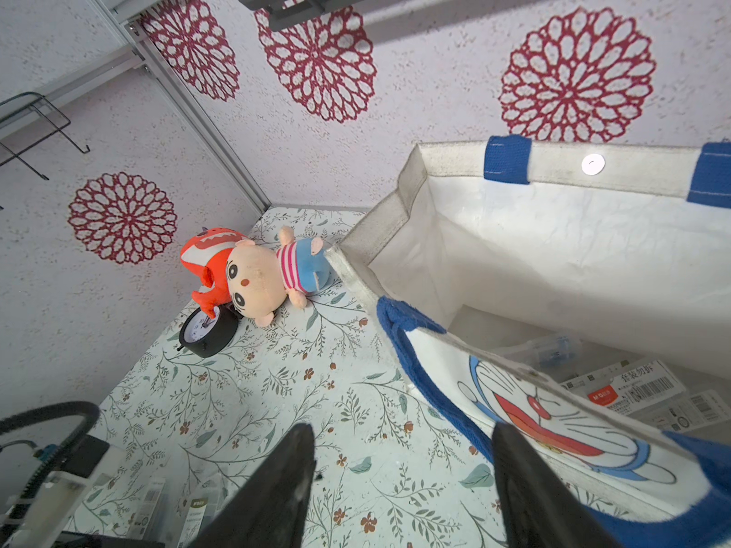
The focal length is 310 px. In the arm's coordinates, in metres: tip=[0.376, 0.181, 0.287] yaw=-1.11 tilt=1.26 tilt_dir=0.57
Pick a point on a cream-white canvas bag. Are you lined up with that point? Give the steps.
Cream-white canvas bag: pixel (586, 247)
Where the gripper would land, going straight down: (502, 541)
Offset right in the picture ≈ 0.118 m
Offset up in the picture ≈ 0.157 m
Picture right, in the arm's axes = (cos(yaw), sin(yaw)) = (cos(-1.11), sin(-1.11)) = (0.445, -0.896)
Picture up, in the arm's axes = (-sin(yaw), cos(yaw)) = (0.896, 0.445)
Move = offset right × picture right + offset up × picture up = 0.118 × (0.445, -0.896) + 0.157 × (0.896, 0.445) = (0.193, -0.036) m
Target = tip + move = (0.376, 0.181) + (0.193, -0.036) = (0.569, 0.145) m
Length of the move = √(0.193² + (-0.036)²) = 0.196 m
Lined up (within 0.02 m)? 0.196 ≥ 0.02, so no
